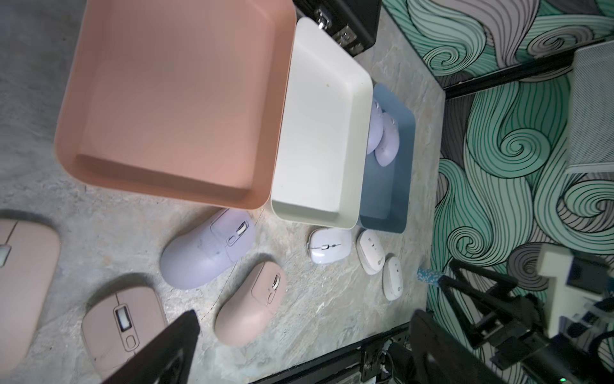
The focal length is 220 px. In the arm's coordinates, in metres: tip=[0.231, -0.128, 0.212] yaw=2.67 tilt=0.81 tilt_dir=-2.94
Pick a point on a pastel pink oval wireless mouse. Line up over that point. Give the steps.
Pastel pink oval wireless mouse: at (246, 314)
Going straight down, the gripper lands at: (200, 247)
Error right in the image: about 0.053 m
Error up in the image: about -0.085 m
Image right, in the arm's axes = (cos(yaw), sin(yaw)) = (cos(2.67), sin(2.67)) = (-0.891, 0.454)
Image up, in the arm's axes = (-sin(yaw), cos(yaw)) = (-0.454, -0.891)
Move = error right * image right + error up * image up = 0.053 * (-0.891, 0.454) + (-0.085) * (-0.454, -0.891) = (-0.009, 0.100) m
New position = tip + move = (0.231, -0.128) + (-0.009, 0.100) = (0.222, -0.028) m
Distance to move = sqrt((-0.009)^2 + 0.100^2) = 0.100 m
Lined up before the move (within 0.02 m)? 0.100 >= 0.02, so no
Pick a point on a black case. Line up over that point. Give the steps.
Black case: at (348, 19)
Going straight down, the gripper lands at: (200, 247)
Error right in the image: about 0.208 m
Error up in the image: about 0.307 m
Image right, in the arm's axes = (cos(yaw), sin(yaw)) = (cos(2.67), sin(2.67)) = (-0.891, 0.454)
Image up, in the arm's axes = (-sin(yaw), cos(yaw)) = (-0.454, -0.891)
Move = error right * image right + error up * image up = 0.208 * (-0.891, 0.454) + 0.307 * (-0.454, -0.891) = (-0.325, -0.179) m
New position = tip + move = (0.231, -0.128) + (-0.325, -0.179) = (-0.094, -0.307) m
Distance to move = sqrt((-0.325)^2 + (-0.179)^2) = 0.371 m
Lined up before the move (within 0.02 m)? 0.371 >= 0.02, so no
